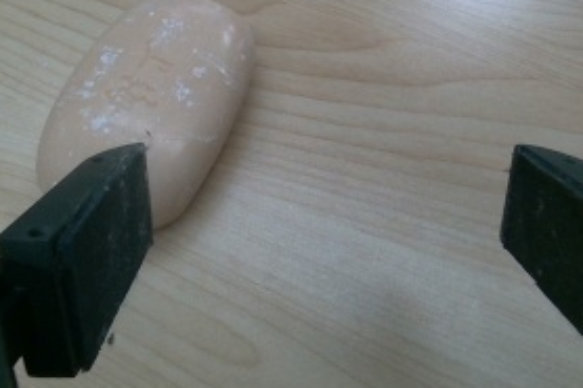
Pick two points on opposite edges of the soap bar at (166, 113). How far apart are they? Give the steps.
True span ≈ 5.4 cm
Edges: (77, 69), (223, 142)
Span in the image = √((223 - 77)² + (142 - 69)²) = 163 px
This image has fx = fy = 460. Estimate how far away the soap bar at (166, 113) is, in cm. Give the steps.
Depth = focal length × true span / span in the image = 460 × 5.4 / 163 = 15.2 cm
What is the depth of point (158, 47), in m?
0.150
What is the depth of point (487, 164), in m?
0.162
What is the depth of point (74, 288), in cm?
6.6
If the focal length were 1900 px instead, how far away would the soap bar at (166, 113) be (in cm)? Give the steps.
Depth = focal length × true span / span in the image = 1900 × 5.4 / 163 = 62.9 cm
